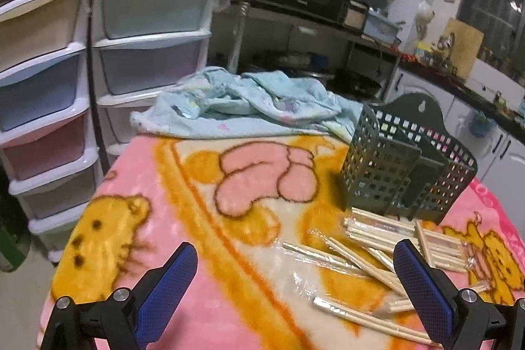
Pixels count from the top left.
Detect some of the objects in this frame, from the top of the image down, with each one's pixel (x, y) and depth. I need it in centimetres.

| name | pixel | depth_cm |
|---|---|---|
| wooden cutting board | [468, 40] | 124.8 |
| white plastic drawer unit | [122, 66] | 46.0 |
| light blue cloth | [211, 103] | 37.2 |
| white plastic drawer unit | [118, 116] | 53.3 |
| dark green plastic basket | [401, 159] | 25.5 |
| wrapped wooden chopsticks | [334, 307] | 19.0 |

